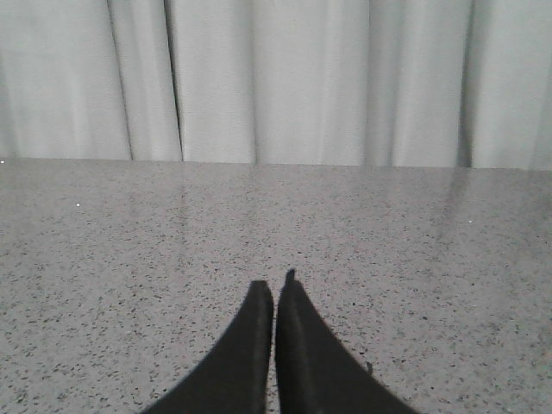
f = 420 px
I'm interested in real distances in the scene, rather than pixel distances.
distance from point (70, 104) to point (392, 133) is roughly 18.0 inches
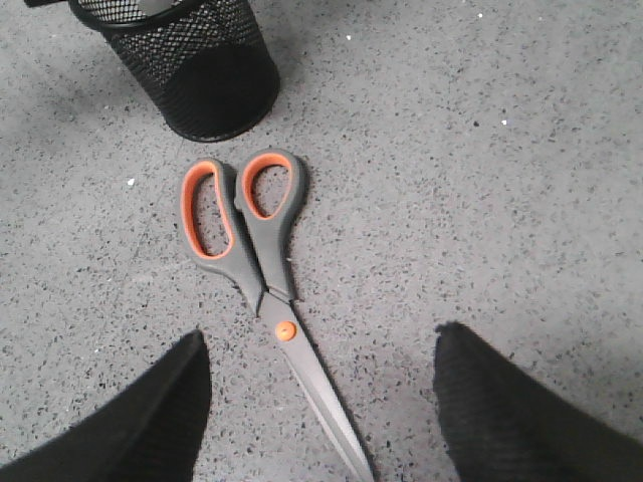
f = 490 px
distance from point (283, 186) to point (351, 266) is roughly 2.7 inches
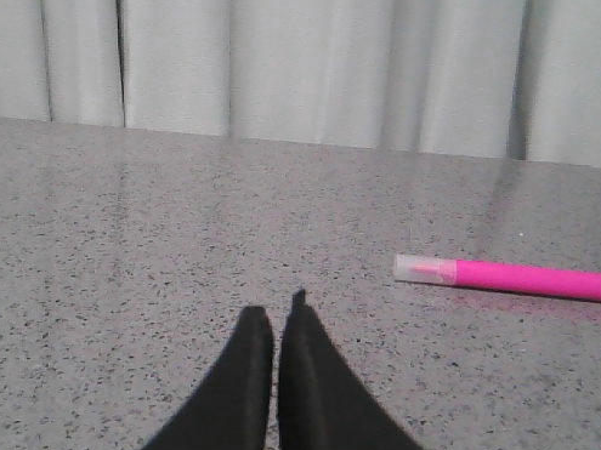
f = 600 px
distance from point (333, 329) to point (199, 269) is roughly 3.5 inches
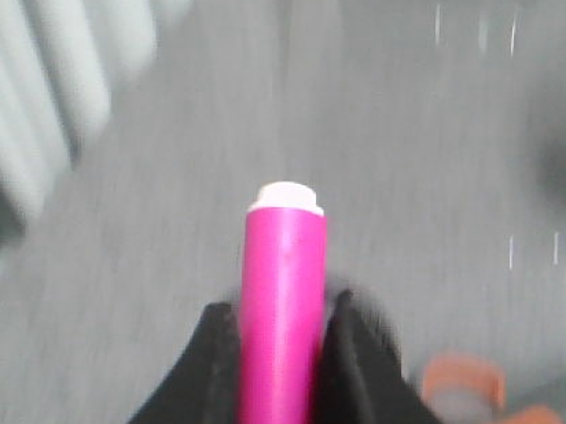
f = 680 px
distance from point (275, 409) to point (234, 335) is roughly 0.5 inches
